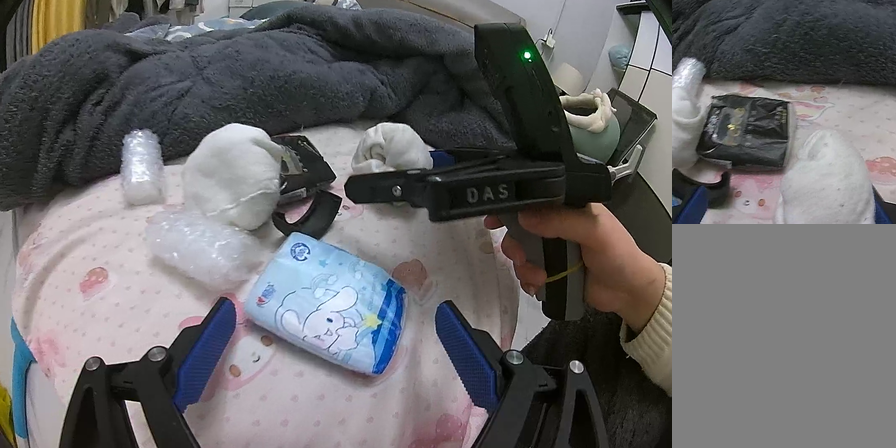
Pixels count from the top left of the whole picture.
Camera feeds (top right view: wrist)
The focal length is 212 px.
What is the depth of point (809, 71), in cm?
20.1
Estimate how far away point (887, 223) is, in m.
0.076
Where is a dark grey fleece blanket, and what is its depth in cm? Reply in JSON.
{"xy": [834, 14], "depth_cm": 16.2}
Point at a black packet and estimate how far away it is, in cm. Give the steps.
Location: (748, 130)
Endpoints: (740, 170), (750, 96)
Apparent size = sqrt((750 - 740)^2 + (170 - 96)^2) = 75 px
Real size: about 5.8 cm
Depth = focal length * real size / apparent size = 212 * 5.8 / 75 = 16.4 cm
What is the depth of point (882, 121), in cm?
16.0
